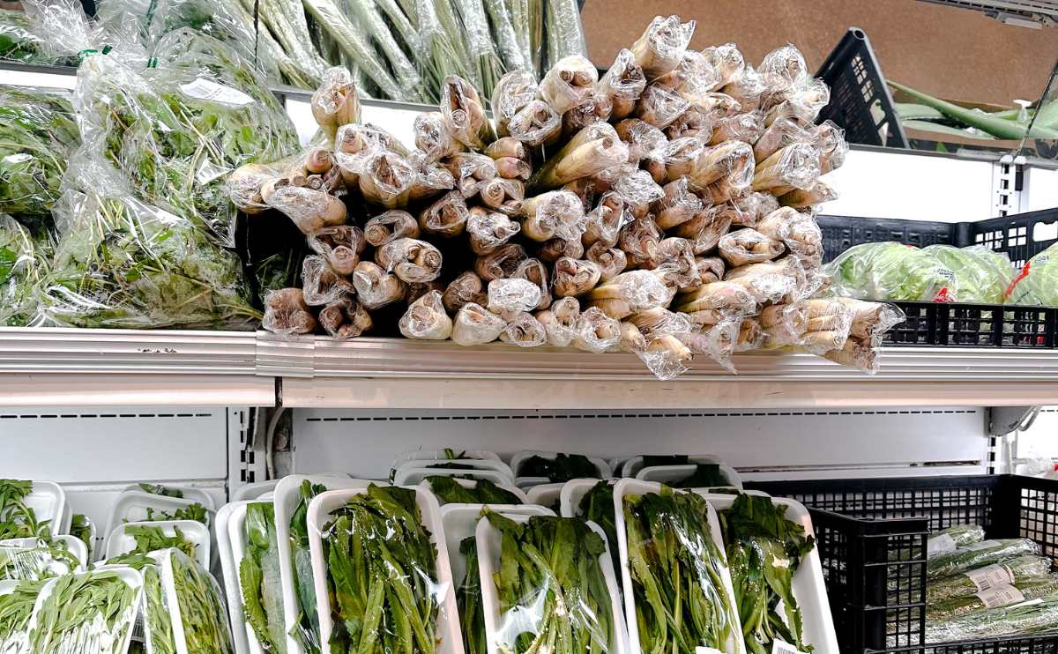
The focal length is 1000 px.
Does the bundle of lemongrass stalks at pixel (x=578, y=211) sit beyond the 600 millimetres mark from the camera?
Yes
Camera distance of the plastic wrapped bundle of herbs at pixel (x=184, y=124)? Give it in mm. Number only.
967
Measure how far the bagged leafy greens at pixel (x=676, y=574) and the black plastic crate at pixel (x=860, y=94) are from each other. Give it in mm. Number only.
810
